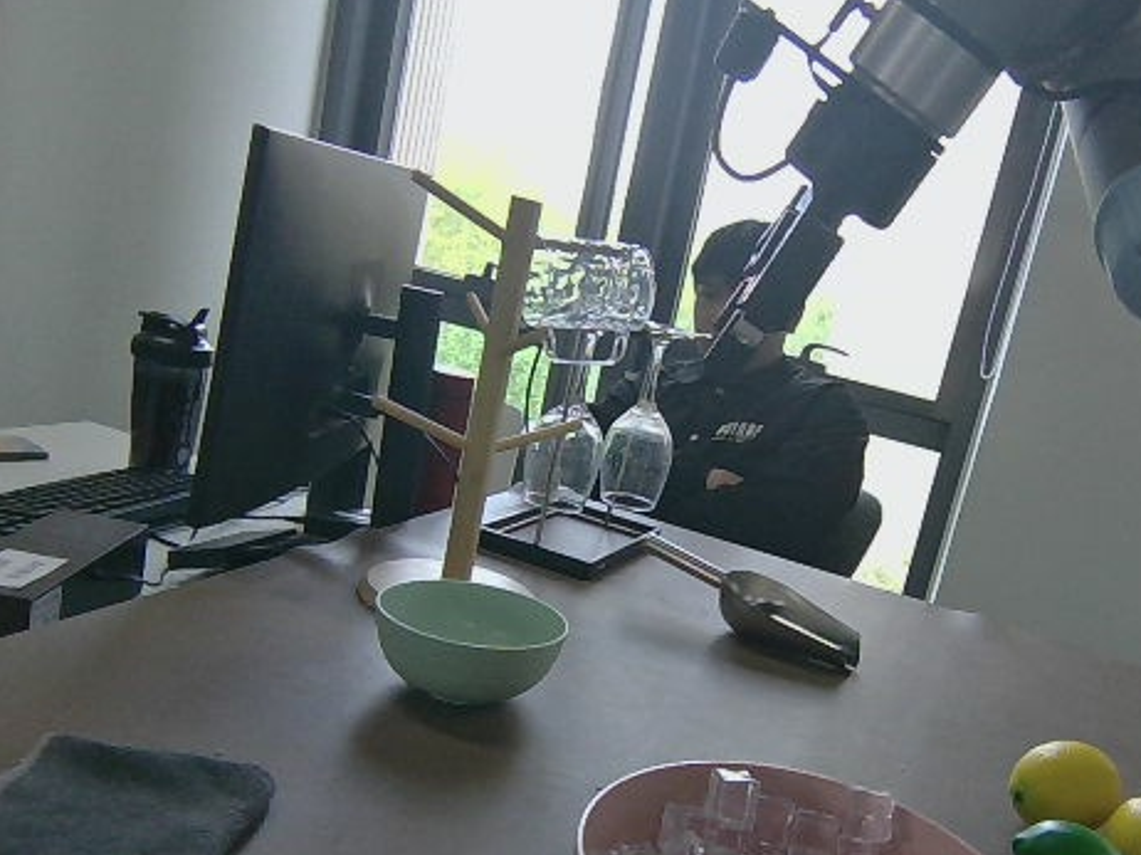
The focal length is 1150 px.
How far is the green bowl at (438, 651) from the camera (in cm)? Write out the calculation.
True size ≈ 11.9 cm
Edge pixels: (381, 642), (564, 642)
Size in the image = 564 - 381 = 183 px
Distance from the camera = focal length × true size / size in the image = 1150 × 11.9 / 183 = 74.8 cm
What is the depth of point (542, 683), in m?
0.86
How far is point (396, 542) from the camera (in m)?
1.11
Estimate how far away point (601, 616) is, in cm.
103.9
